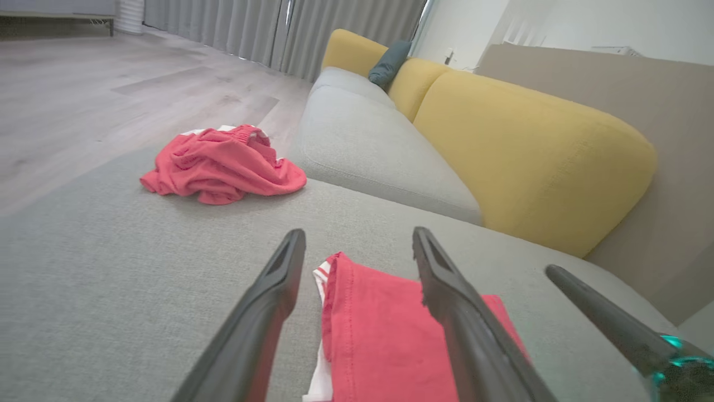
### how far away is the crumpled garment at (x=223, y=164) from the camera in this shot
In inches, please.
12.3 inches.

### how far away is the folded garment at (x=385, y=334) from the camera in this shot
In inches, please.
8.6 inches.

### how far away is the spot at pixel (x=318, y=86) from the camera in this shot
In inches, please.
63.0 inches.

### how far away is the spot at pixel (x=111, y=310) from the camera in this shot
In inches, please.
7.7 inches.

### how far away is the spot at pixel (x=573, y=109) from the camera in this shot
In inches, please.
26.8 inches.

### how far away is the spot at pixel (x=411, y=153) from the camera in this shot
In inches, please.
33.7 inches.

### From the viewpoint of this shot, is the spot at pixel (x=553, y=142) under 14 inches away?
No.

